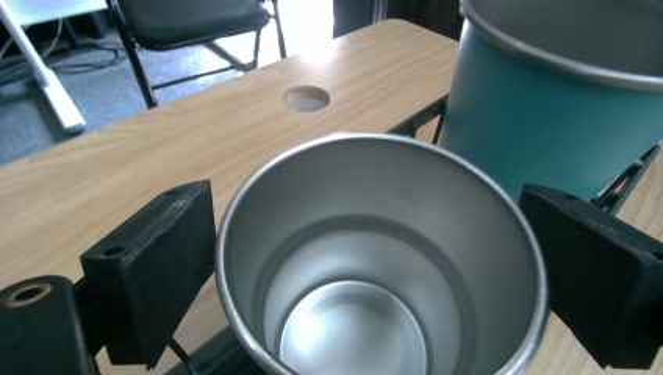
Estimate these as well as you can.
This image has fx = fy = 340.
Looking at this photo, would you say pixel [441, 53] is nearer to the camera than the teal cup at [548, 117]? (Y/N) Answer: N
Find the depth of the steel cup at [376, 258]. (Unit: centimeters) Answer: Its depth is about 12.0 centimeters.
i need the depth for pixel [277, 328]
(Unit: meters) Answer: It's about 0.111 meters away.
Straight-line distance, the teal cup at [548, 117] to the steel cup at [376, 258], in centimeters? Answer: Around 7.0 centimeters.
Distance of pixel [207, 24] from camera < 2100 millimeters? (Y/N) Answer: Y
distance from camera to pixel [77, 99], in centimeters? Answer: Close to 137.0 centimeters.
